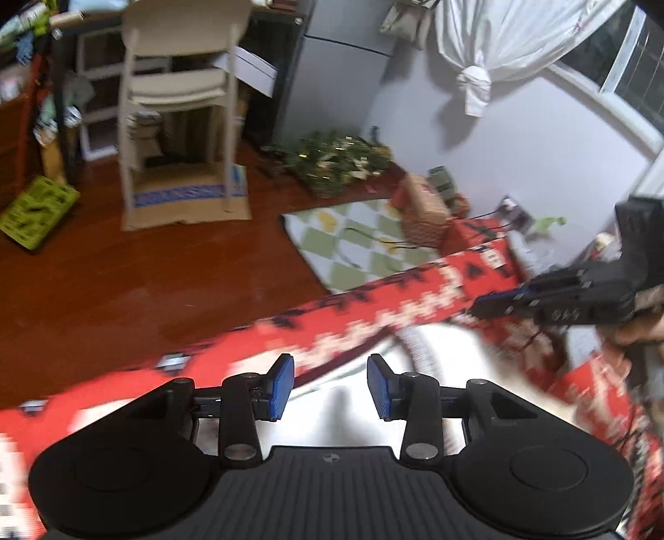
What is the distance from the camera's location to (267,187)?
3.965 ft

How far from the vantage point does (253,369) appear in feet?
0.720

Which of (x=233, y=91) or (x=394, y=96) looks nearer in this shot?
(x=233, y=91)

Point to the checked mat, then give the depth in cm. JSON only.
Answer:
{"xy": [353, 245], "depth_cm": 110.6}

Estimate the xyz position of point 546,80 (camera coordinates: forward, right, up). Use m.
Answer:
(0.772, 0.830, 0.814)

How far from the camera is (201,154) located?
1.156m

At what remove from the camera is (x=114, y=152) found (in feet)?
3.563

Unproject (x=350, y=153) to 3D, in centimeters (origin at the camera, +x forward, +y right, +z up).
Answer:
(137.5, 8.4, 64.7)

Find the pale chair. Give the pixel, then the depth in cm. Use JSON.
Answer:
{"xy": [183, 83], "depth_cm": 72.5}

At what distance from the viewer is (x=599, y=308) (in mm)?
157

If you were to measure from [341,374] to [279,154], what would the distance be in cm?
131.4

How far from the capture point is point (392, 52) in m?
1.172

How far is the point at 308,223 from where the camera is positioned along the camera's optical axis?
1.105 meters

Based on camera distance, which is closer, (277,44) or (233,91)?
(233,91)

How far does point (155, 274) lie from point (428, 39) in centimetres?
153.3

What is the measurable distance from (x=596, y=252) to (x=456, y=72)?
3.115 ft

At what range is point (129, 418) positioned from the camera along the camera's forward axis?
6.4 centimetres

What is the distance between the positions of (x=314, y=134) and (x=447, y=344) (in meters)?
1.291

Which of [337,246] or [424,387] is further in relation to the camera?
[337,246]
